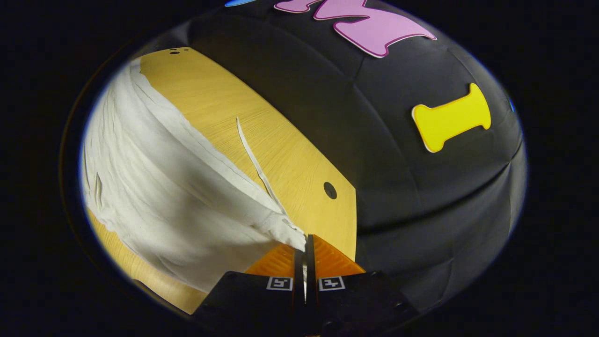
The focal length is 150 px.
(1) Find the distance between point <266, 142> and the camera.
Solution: approx. 31.4 cm
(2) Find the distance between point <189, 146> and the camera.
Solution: approx. 16.4 cm
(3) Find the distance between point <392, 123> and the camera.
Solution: approx. 32.2 cm
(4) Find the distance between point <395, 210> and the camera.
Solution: approx. 48.5 cm
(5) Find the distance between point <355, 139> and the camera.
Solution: approx. 40.8 cm
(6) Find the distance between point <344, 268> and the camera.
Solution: approx. 7.7 cm
